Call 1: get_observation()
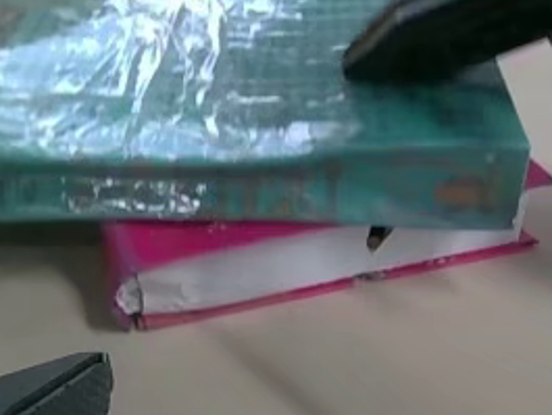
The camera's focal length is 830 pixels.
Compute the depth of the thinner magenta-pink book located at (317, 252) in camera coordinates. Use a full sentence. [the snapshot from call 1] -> The photo places the thinner magenta-pink book located at (317, 252) at a depth of 10.4 in.
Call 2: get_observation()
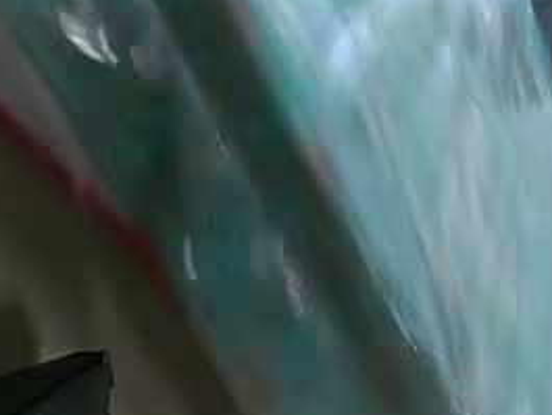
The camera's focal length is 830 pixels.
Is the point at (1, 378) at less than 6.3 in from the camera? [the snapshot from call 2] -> yep
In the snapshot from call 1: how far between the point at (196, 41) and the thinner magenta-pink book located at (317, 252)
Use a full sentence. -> From the point at (196, 41) to the thinner magenta-pink book located at (317, 252) it is 3.8 in.
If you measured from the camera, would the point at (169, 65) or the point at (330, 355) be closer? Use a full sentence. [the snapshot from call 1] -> Out of the point at (169, 65) and the point at (330, 355), closest to the camera is the point at (330, 355).
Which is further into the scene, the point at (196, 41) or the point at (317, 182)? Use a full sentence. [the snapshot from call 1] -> Seen from the camera, of the point at (196, 41) and the point at (317, 182) the further one is the point at (196, 41).
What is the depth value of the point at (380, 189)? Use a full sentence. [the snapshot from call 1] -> The point at (380, 189) appears at a camera distance of 9.9 in.
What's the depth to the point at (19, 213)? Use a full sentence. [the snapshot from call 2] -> Looking through the camera, the point at (19, 213) is about 4.1 in away.
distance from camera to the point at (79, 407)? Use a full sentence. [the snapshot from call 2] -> From the lens, the point at (79, 407) is about 3.4 in away.
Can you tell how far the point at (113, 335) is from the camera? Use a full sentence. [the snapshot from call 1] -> The depth of the point at (113, 335) is 9.8 in.
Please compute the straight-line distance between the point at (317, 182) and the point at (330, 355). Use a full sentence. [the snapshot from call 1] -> Going straight from the point at (317, 182) to the point at (330, 355) covers 2.0 in.
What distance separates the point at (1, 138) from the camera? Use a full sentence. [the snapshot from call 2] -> The camera depth at the point at (1, 138) is 4.0 in.
